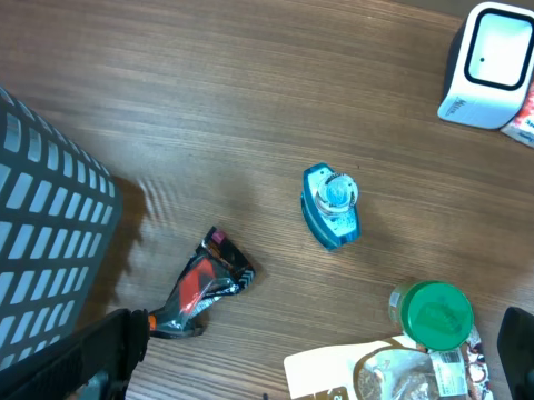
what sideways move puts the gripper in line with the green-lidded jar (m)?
Right by 0.107 m
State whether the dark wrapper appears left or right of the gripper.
Left
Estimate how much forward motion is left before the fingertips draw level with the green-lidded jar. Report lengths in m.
~0.200 m
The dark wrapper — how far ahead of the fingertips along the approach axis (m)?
~0.259 m
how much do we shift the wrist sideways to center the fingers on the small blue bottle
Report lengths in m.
Right by 0.009 m
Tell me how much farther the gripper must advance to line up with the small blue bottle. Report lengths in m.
~0.179 m
